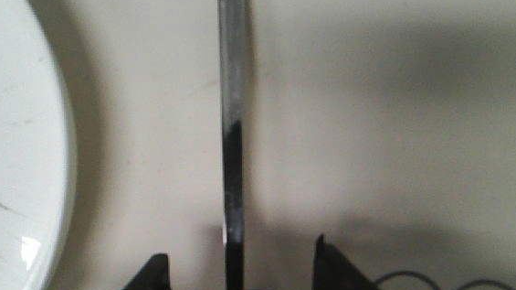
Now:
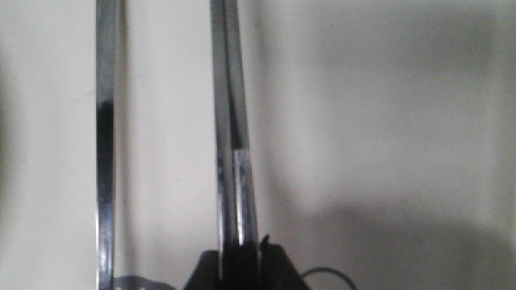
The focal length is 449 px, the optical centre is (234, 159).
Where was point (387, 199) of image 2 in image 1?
out of view
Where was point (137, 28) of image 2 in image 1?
[258, 15]
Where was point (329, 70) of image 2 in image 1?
[485, 58]
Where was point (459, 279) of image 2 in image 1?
out of view
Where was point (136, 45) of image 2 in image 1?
[257, 33]
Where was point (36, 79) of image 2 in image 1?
[140, 72]
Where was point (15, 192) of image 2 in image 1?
[118, 198]
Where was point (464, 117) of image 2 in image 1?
out of view
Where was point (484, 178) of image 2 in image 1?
out of view
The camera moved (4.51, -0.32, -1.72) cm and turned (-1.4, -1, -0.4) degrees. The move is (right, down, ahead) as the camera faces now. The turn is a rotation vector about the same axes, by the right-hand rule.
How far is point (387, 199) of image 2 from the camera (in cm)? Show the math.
In image 1: out of view, so can't triangulate
Estimated depth ~ 14.4 cm
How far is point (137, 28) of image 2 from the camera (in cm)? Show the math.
In image 1: (258, 15)
Lens distortion: small
Corrected for the turn = (258, 15) rotated by (1.4, 1, 0.4) degrees = (267, 3)
Parallax in x = 267 - 137 = 130 px
Pixels from centre = 267 - 234 = 33 px
Depth = (focal length * move right - pixels from centre * move ahead) / parallax = (449 * 4.51 - 33 * (-1.72)) / 130 = (2024.99 - (-56.76)) / 130 = 2081.75 / 130 = 16.0 cm
